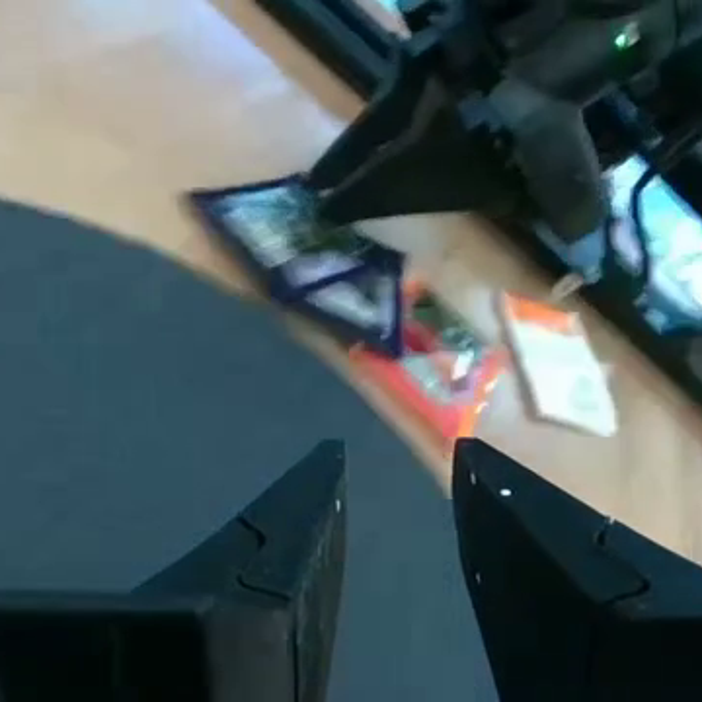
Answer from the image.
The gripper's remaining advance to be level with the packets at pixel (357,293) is 177 millimetres.
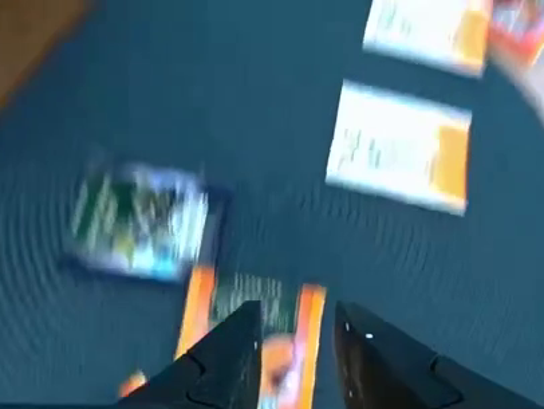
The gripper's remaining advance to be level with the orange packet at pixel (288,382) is 74 millimetres.
